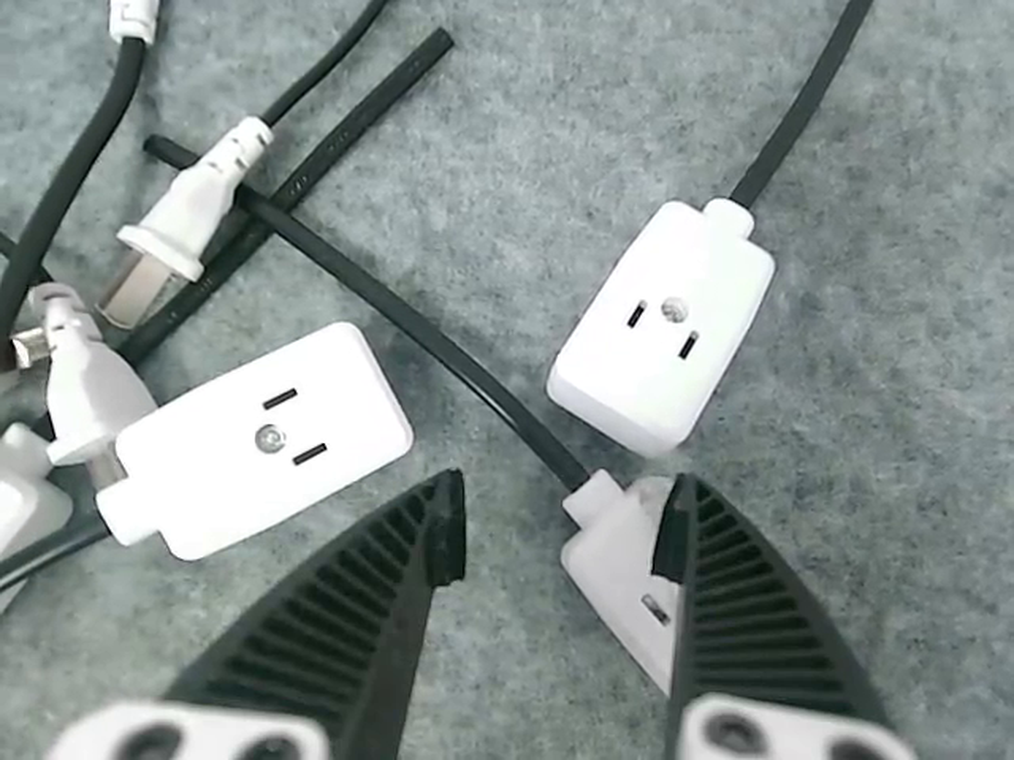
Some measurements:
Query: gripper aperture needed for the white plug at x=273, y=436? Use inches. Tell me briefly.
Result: The span of the white plug at x=273, y=436 from edge to edge is 1.2 in.
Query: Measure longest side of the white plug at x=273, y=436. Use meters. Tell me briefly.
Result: The physical length of the white plug at x=273, y=436 comes to roughly 0.057 m.
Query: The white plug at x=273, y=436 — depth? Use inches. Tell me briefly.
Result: The white plug at x=273, y=436 has a depth from the camera of 5.4 in.
